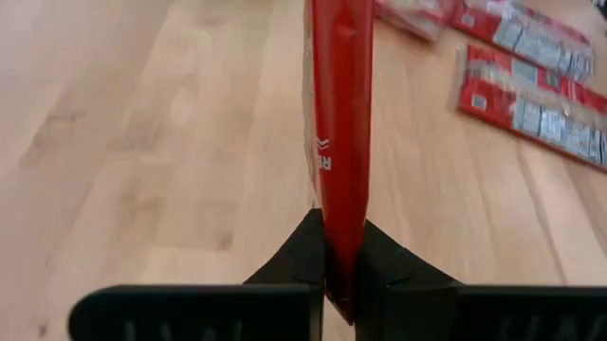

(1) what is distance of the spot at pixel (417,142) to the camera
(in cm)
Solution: 26.0 centimetres
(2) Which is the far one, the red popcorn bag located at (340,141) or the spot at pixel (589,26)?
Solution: the spot at pixel (589,26)
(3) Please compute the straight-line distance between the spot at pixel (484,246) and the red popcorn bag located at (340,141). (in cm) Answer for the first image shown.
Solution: 20.6 centimetres
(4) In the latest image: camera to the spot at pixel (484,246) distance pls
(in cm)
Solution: 22.1 centimetres
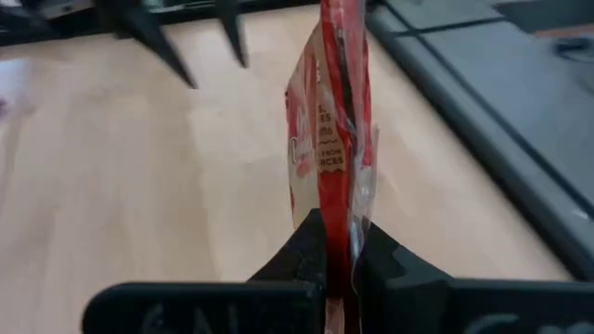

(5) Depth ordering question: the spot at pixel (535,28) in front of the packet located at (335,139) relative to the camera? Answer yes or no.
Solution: no
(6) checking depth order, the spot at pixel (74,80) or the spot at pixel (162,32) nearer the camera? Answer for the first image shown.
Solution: the spot at pixel (74,80)
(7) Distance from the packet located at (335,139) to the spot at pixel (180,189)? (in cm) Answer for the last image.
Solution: 26.1 centimetres
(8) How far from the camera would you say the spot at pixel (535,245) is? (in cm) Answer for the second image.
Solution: 28.7 centimetres
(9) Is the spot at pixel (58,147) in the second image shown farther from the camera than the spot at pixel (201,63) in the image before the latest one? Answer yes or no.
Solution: yes
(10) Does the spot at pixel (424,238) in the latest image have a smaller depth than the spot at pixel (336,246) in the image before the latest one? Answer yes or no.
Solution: no
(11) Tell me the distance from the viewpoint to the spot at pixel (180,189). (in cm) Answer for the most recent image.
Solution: 30.6 centimetres
